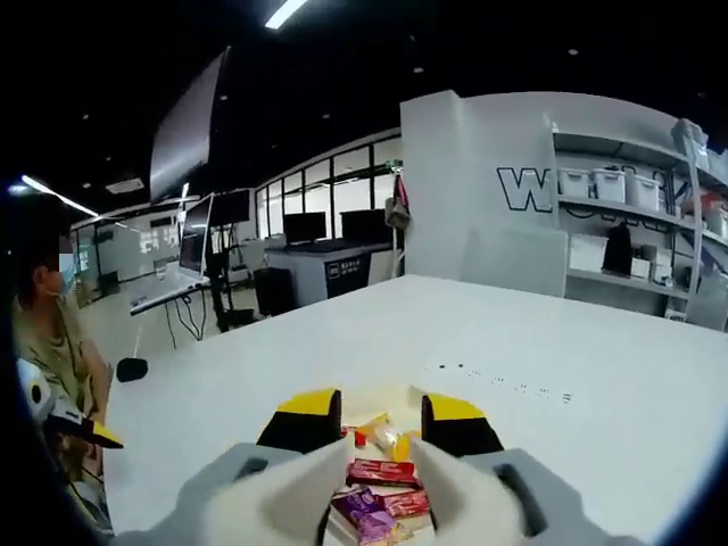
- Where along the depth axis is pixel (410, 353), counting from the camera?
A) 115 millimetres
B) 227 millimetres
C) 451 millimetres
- C
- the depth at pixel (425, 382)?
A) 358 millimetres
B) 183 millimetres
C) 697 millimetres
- A
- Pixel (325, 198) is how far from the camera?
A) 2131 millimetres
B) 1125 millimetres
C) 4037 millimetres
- C
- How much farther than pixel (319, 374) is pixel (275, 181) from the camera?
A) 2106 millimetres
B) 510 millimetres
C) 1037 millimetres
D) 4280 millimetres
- D
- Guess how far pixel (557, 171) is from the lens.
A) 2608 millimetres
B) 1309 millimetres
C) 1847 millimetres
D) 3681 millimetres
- B
